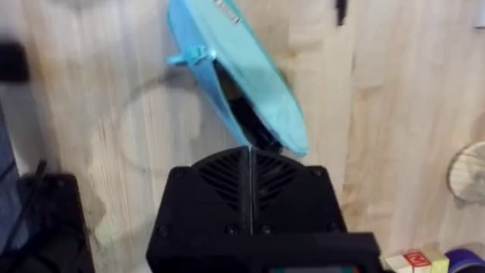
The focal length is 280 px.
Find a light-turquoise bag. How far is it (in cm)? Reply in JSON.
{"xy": [223, 54], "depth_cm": 26.7}
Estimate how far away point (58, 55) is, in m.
0.330
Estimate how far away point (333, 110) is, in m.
0.389
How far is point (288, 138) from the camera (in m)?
0.306
